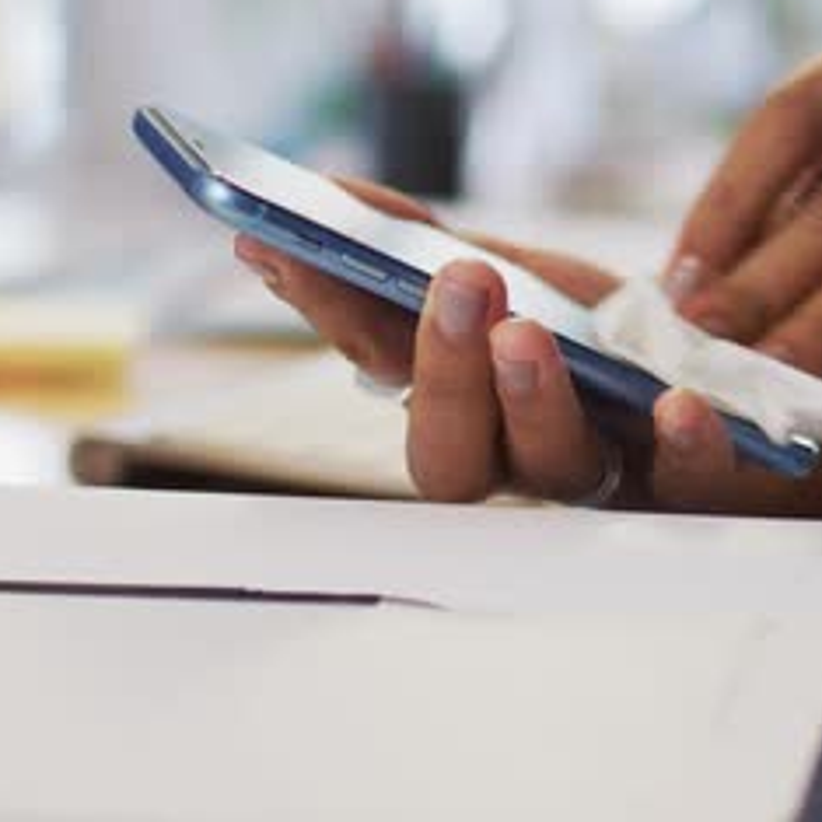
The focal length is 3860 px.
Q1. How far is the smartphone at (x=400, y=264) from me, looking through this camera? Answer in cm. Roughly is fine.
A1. Its depth is about 72 cm.

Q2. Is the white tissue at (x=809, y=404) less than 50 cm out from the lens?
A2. no

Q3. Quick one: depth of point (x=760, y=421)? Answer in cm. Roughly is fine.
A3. Maybe 72 cm.

